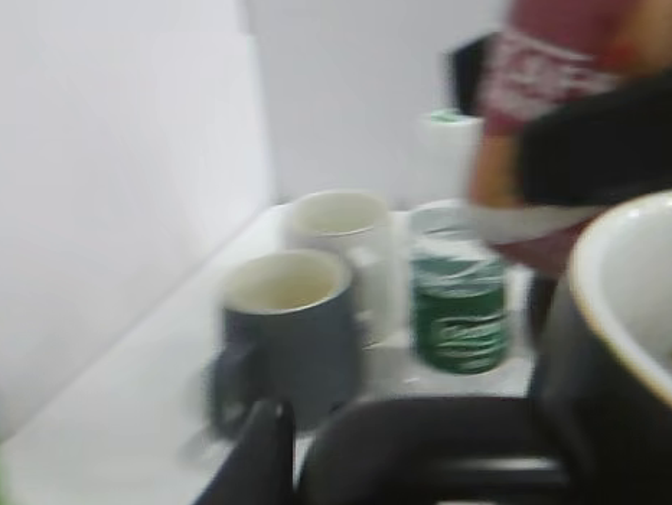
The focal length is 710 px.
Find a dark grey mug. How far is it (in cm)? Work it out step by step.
Location: (290, 351)
Edge pixels: (225, 345), (359, 337)
Span in pixels = sqrt((359 - 225)^2 + (345 - 337)^2) = 134 px
Physical span: about 8.2 cm
Distance from the camera = focal length * physical span / span in pixels = 710 * 8.2 / 134 = 43.4 cm
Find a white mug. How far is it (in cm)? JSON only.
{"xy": [358, 243], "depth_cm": 47.2}
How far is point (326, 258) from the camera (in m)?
0.443
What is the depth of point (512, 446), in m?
0.076
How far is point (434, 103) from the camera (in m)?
0.677
